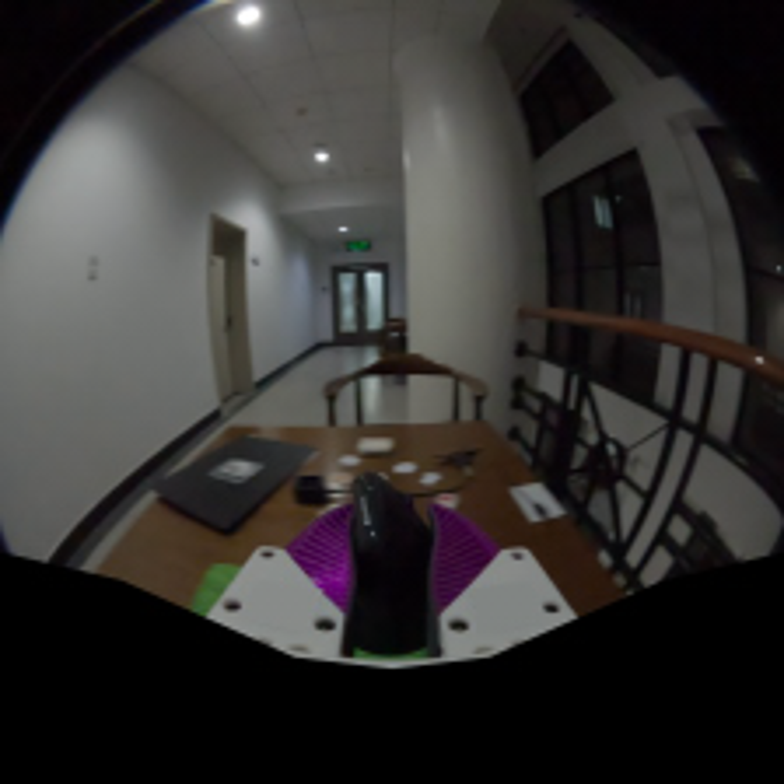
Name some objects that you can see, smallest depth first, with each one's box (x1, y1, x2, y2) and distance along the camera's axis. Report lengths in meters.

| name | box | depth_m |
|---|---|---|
| white card | [511, 483, 567, 522] | 0.434 |
| small black box | [294, 476, 329, 504] | 0.452 |
| black laptop | [154, 438, 315, 532] | 0.458 |
| white small box | [357, 438, 396, 455] | 0.630 |
| wooden chair | [322, 354, 486, 427] | 1.398 |

